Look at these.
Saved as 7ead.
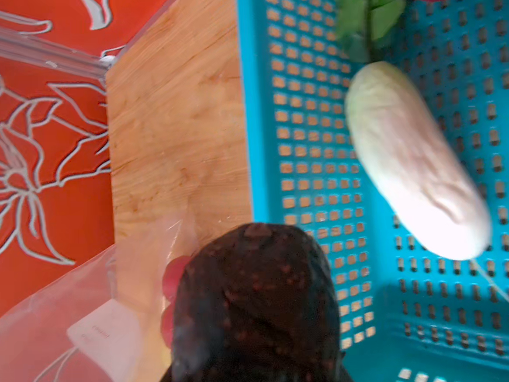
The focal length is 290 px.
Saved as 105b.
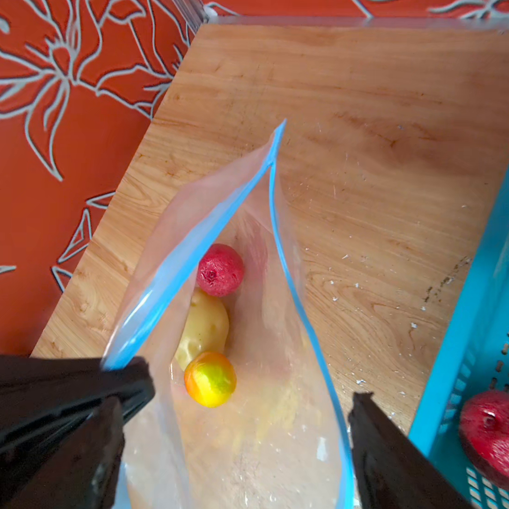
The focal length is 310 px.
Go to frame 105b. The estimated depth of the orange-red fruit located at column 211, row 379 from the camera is 307 mm.
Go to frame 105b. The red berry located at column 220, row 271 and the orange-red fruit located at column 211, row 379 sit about 115 mm from each other.
